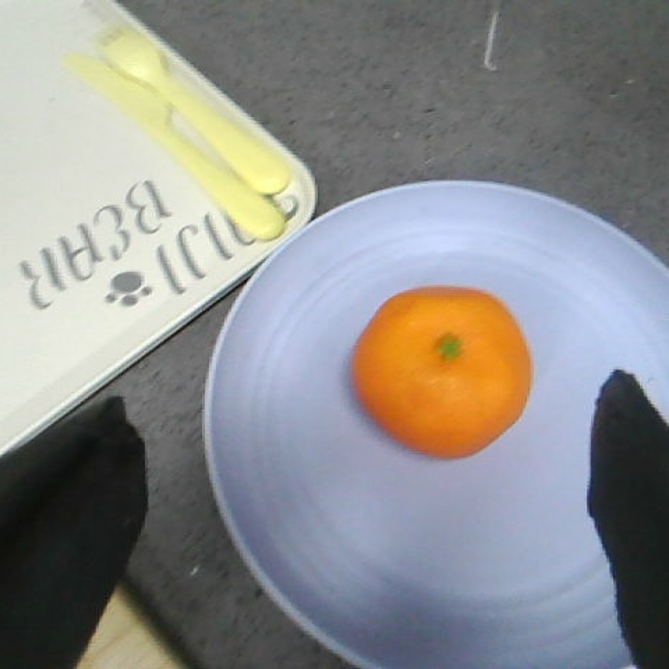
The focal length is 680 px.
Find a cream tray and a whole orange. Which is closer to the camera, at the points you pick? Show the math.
Cream tray: at (20, 181), depth ≈ 35.5 cm
Whole orange: at (442, 370), depth ≈ 25.5 cm
Compare the depths: 25.5 < 35.5
Closer to the camera: whole orange
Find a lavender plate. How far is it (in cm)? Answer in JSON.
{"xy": [301, 516], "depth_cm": 28.7}
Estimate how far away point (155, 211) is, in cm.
35.0
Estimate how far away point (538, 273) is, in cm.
33.7
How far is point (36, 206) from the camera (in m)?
0.348
